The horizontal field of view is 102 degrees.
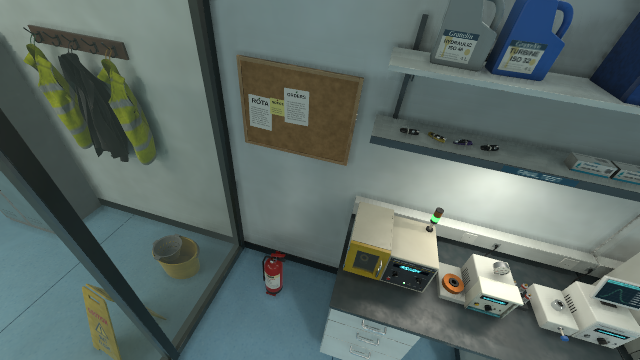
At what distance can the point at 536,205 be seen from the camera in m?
1.511

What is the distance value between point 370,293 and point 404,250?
315 millimetres

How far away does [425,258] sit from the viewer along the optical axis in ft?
4.436

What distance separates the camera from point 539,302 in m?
1.419

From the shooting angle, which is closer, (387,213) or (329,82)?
(329,82)

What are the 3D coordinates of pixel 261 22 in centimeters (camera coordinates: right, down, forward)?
(-29.0, -78.2, 130.3)

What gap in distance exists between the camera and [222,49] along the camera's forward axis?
4.723 feet

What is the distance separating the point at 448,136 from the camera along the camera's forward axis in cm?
130.7

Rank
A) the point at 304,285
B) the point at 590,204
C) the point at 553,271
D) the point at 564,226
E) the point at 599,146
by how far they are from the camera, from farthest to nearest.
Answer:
the point at 304,285 → the point at 553,271 → the point at 564,226 → the point at 590,204 → the point at 599,146

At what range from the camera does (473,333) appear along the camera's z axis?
1340mm

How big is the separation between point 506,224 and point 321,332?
1.535 metres

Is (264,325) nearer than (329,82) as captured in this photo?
No

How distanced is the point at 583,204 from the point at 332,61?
61.53 inches

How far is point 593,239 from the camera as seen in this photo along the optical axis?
1.547 meters

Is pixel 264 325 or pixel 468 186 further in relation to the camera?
pixel 264 325

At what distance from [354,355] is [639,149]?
1.875 metres

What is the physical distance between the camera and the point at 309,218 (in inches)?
82.56

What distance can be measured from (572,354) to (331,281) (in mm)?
1589

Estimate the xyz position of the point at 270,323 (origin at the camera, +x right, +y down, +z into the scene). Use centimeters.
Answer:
(-39.2, 113.6, 207.9)

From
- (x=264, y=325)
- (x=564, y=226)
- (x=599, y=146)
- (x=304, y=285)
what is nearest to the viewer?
(x=599, y=146)

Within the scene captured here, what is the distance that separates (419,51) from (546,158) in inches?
30.66

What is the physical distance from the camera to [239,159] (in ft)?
6.256

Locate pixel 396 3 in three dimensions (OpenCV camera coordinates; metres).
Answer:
(0.325, -0.750, 1.116)
